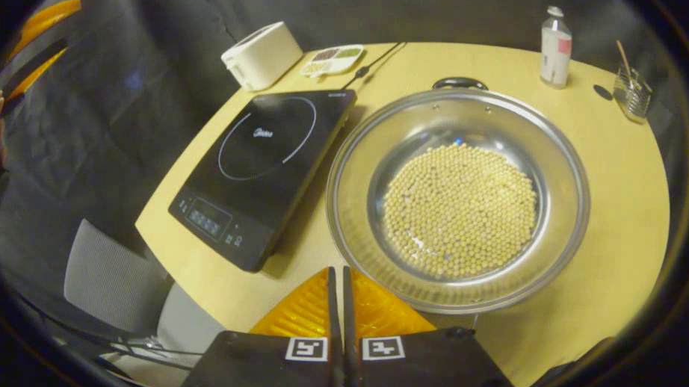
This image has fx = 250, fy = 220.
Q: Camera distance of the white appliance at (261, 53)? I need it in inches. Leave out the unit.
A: 19.9
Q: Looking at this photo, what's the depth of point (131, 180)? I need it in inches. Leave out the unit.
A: 25.0
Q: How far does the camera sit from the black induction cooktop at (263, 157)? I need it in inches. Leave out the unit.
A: 12.6
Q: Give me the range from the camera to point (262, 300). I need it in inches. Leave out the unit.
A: 10.1
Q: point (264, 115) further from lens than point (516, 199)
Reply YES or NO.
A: YES
